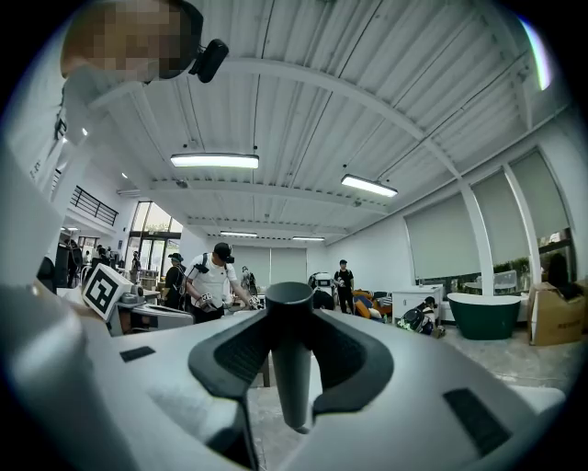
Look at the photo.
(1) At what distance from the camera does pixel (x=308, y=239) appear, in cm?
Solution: 488.9 centimeters
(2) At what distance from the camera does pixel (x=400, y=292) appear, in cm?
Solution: 245.4 centimeters
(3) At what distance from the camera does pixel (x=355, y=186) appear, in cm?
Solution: 204.2 centimeters
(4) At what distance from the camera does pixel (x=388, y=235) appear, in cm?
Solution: 347.0 centimeters
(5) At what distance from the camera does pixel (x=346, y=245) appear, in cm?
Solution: 524.2 centimeters
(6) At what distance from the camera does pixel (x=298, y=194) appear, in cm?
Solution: 261.5 centimeters
